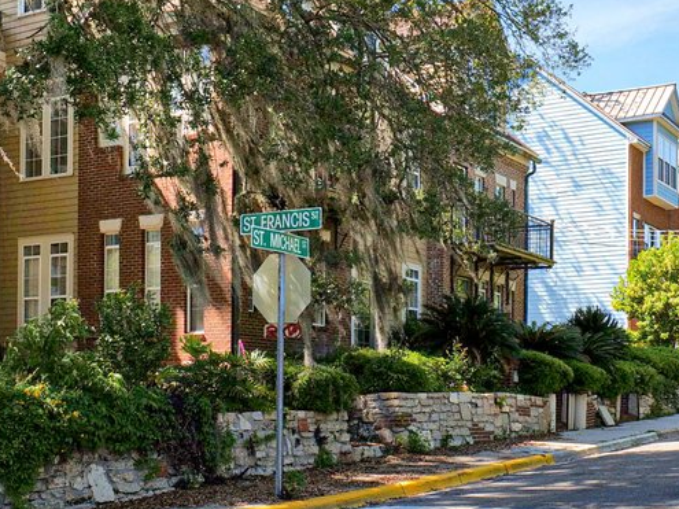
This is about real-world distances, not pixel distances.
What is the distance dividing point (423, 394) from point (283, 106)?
6.39 m

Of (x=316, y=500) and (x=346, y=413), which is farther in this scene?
(x=346, y=413)

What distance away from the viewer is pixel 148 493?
13199 millimetres

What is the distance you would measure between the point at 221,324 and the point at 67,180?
527 cm

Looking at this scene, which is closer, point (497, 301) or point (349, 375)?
point (349, 375)

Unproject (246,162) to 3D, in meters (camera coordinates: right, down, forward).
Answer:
(-1.29, -1.29, 16.80)

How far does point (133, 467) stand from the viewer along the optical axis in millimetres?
13121

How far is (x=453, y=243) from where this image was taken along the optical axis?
1758cm

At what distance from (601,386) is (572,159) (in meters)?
19.9

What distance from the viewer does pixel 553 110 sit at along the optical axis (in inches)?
1765

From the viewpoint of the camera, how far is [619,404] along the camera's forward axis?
27.1 metres

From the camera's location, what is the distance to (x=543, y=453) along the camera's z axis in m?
18.8

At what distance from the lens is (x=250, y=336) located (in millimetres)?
23932

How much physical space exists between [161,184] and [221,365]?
6200mm

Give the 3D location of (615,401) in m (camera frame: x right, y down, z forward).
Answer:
(6.27, 3.34, 26.74)

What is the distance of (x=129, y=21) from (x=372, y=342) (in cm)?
1209

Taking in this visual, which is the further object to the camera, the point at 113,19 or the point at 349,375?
the point at 349,375

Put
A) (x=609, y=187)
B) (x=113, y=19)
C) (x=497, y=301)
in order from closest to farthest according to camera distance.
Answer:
1. (x=113, y=19)
2. (x=497, y=301)
3. (x=609, y=187)

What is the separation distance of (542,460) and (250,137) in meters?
6.75

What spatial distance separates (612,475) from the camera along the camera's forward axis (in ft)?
50.5

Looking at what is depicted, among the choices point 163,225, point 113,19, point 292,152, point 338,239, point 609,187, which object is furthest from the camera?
point 609,187

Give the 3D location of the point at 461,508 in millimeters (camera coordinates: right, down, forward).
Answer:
(1297, 2682, 12560)

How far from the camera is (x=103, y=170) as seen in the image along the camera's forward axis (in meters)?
25.5
